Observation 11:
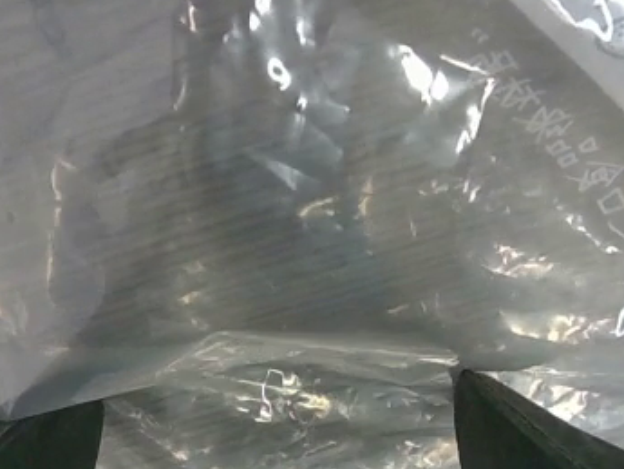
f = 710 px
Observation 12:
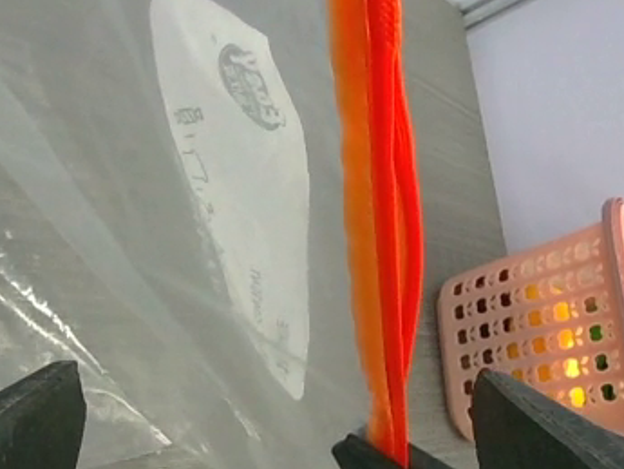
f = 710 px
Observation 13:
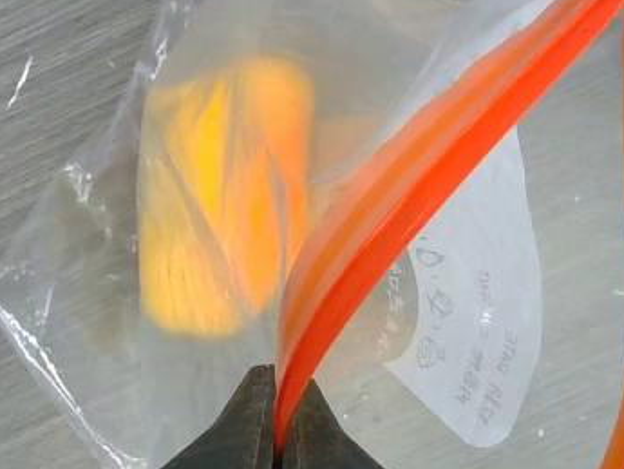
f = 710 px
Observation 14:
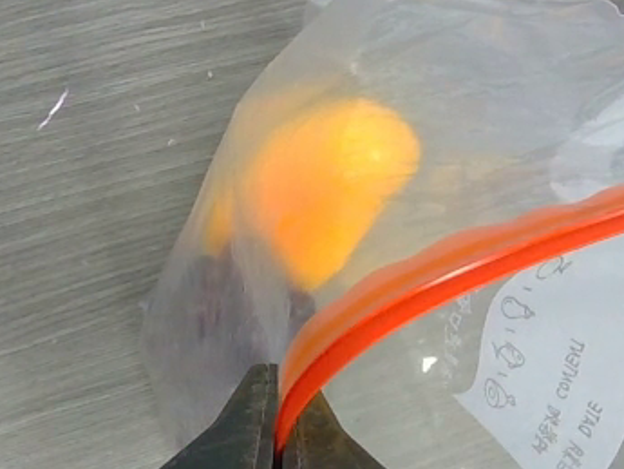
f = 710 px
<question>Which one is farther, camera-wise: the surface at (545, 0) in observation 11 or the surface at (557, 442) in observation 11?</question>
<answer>The surface at (545, 0) in observation 11.</answer>
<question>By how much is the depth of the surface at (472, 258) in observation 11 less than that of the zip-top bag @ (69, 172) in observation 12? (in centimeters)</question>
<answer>24.3cm.</answer>
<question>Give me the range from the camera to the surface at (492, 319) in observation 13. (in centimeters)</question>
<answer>33.0cm.</answer>
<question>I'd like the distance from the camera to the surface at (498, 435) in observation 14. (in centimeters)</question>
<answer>39.9cm.</answer>
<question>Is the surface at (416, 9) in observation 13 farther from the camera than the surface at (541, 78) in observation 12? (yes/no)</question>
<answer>No.</answer>
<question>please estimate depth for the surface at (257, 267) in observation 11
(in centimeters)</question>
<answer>14.2cm.</answer>
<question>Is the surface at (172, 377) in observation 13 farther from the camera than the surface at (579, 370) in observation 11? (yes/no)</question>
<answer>Yes.</answer>
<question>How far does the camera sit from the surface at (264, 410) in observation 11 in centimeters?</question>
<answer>15.1cm.</answer>
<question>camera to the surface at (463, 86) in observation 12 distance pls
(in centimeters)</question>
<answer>85.4cm.</answer>
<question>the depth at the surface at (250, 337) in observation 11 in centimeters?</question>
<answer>14.6cm.</answer>
